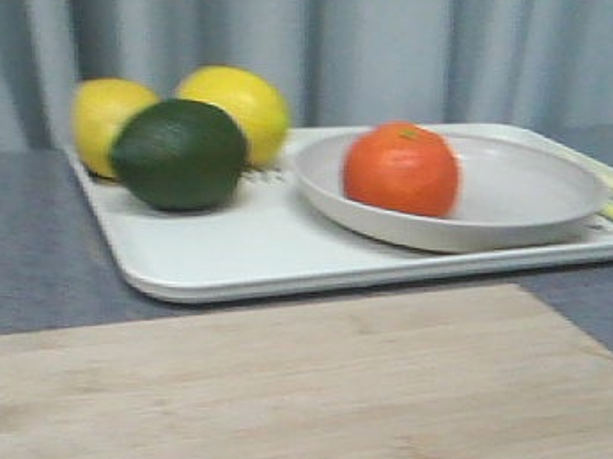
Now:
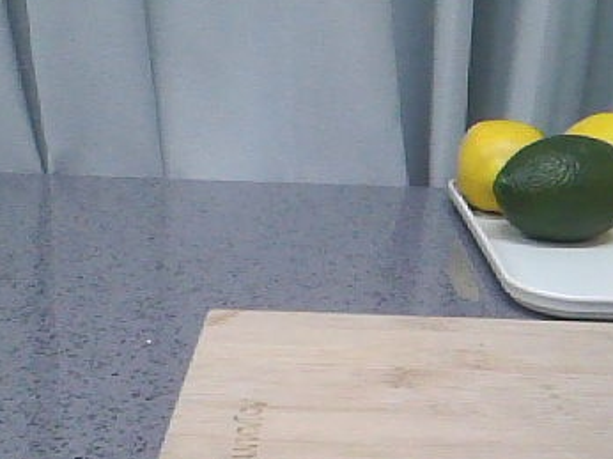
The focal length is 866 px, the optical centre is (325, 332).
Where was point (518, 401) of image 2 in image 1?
[129, 426]
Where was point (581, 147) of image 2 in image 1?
[189, 113]
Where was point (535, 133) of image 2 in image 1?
[145, 92]
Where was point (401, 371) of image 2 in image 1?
[3, 410]
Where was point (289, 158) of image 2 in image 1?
out of view
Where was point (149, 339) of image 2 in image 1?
out of view
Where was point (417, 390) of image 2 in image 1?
[21, 433]
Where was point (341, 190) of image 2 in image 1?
out of view
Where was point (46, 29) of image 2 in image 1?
out of view
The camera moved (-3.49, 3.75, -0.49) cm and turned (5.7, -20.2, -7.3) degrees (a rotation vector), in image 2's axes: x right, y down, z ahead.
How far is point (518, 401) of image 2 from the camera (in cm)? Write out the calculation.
Match in image 1: (129, 426)
Lens distortion: small
Without the rotation = (129, 426) rotated by (-5.7, 20.2, 7.3) degrees = (421, 506)
Disparity in y = 506 - 401 = 105 px
Pixels from centre = 506 - 332 = 174 px
Depth = (focal length * move down - pixels from centre * move ahead) / disparity = (866 * 3.75 - 174 * (-0.49)) / 105 = (3247.5 - (-85.26)) / 105 = 3332.76 / 105 = 31.7 cm
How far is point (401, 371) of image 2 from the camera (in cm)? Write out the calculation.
Match in image 1: (3, 410)
Lens distortion: small
Without the rotation = (3, 410) rotated by (-5.7, 20.2, 7.3) degrees = (308, 470)
Disparity in y = 470 - 371 = 99 px
Pixels from centre = 470 - 332 = 138 px
Depth = (focal length * move down - pixels from centre * move ahead) / disparity = (866 * 3.75 - 138 * (-0.49)) / 99 = (3247.5 - (-67.62)) / 99 = 3315.12 / 99 = 33.5 cm
